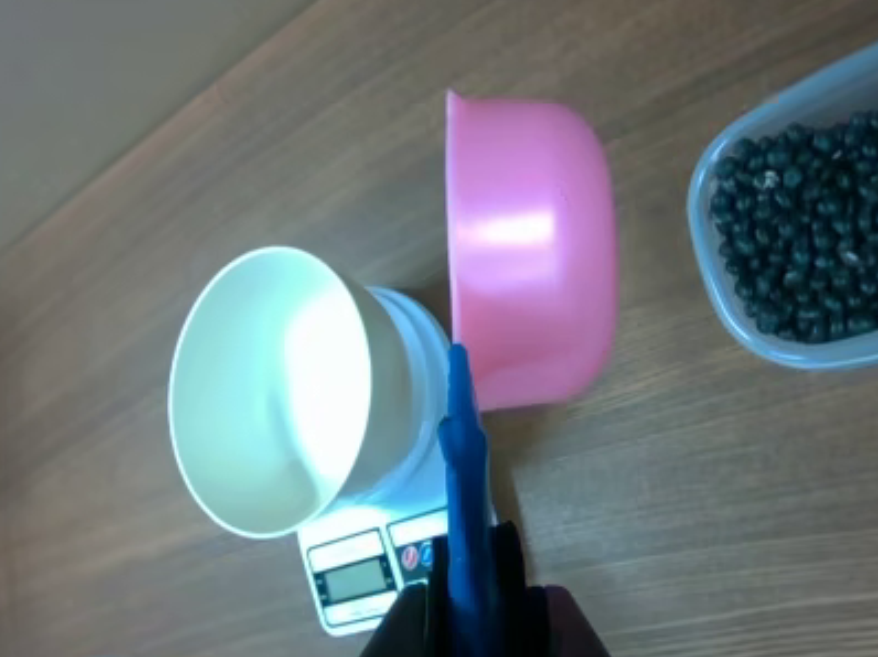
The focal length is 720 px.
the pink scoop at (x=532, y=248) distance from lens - 13.7 cm
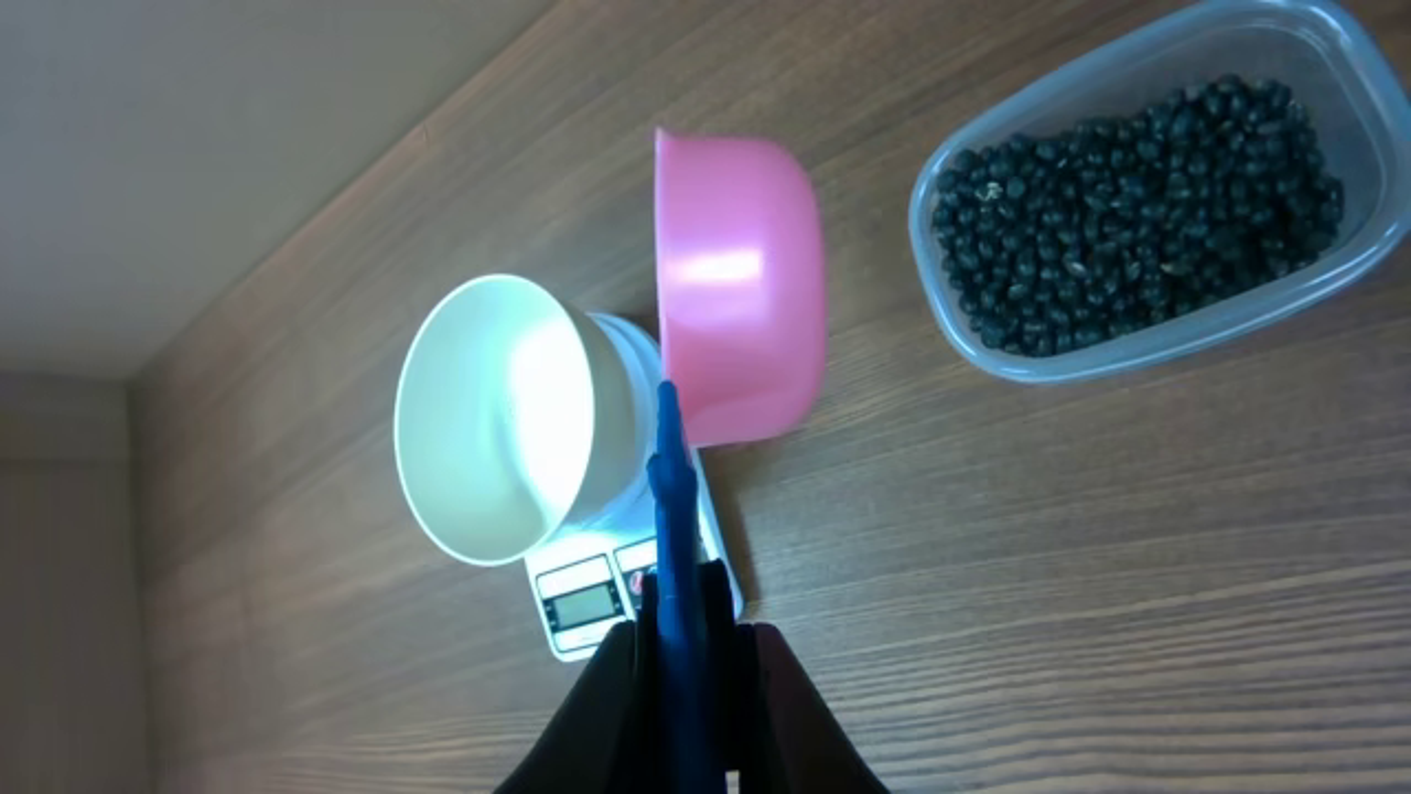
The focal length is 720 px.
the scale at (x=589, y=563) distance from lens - 46.5 cm
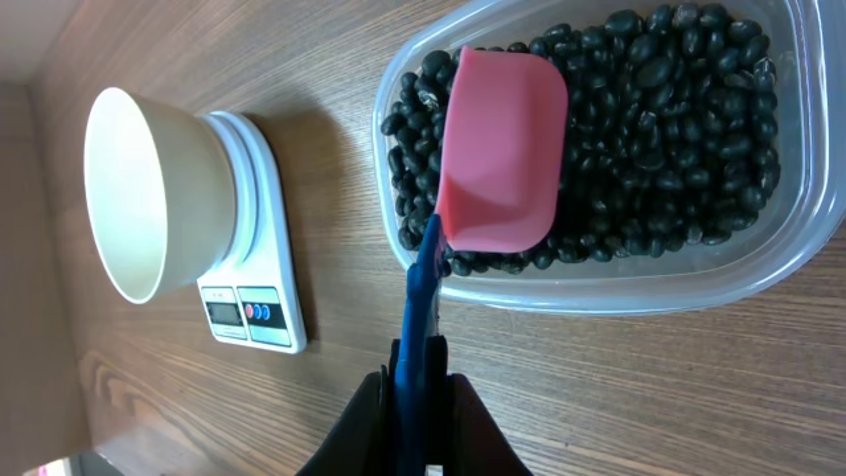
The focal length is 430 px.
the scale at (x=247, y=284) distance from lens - 38.4 cm
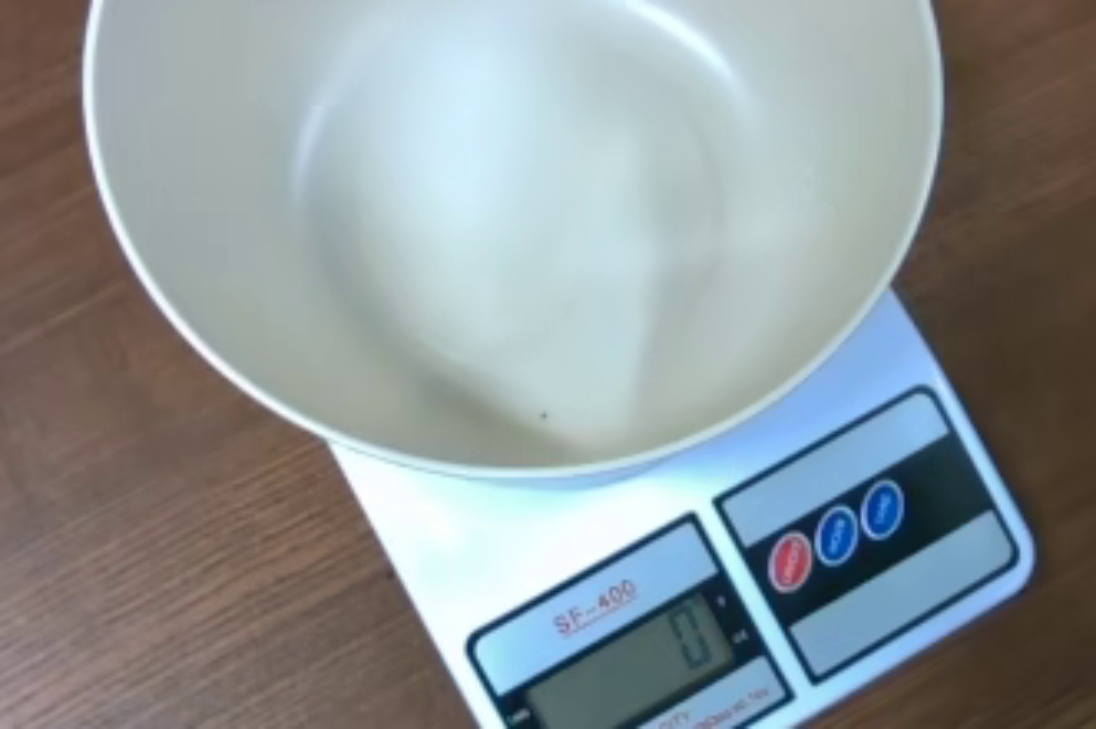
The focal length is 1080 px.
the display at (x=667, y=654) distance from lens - 27.6 cm
